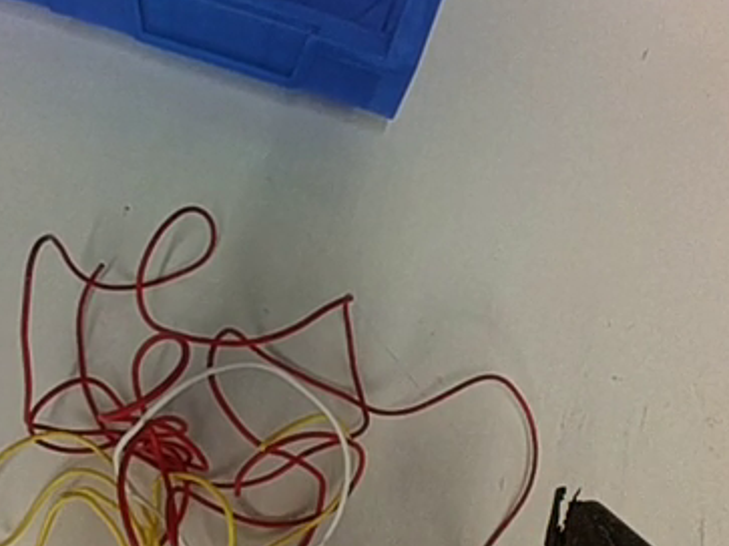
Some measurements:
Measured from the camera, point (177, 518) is 21.6 centimetres away.
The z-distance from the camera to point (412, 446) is 24.9 centimetres.
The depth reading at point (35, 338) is 22.7 centimetres.
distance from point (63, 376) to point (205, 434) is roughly 5.4 centimetres
